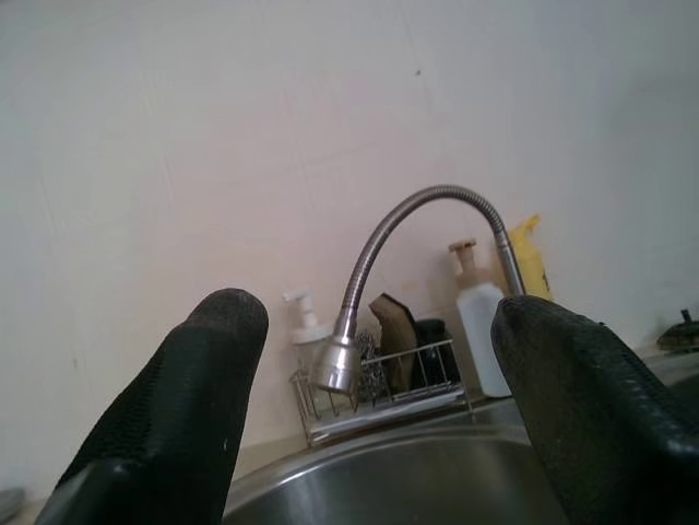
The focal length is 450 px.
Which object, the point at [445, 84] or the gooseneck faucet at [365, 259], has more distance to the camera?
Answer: Looks like the point at [445, 84].
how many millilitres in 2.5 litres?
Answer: 2500 millilitres
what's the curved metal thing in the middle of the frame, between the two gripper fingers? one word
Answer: Faucet
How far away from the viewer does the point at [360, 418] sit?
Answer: The point at [360, 418] sits about 536 mm away.
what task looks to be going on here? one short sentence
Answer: The gripper is open in front of a sink, possibly about to do something there, but the exact task isn't clear.
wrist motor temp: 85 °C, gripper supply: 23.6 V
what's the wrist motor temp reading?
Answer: The wrist motor temperature is 85 °C.
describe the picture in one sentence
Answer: Two dark gripper fingers frame a metal sink with a flexible faucet, a wire rack of cleaning items and some pump bottles against a pale wall.
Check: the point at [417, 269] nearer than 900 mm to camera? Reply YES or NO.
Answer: YES
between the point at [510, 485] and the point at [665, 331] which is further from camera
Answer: The point at [665, 331] lies farther out.
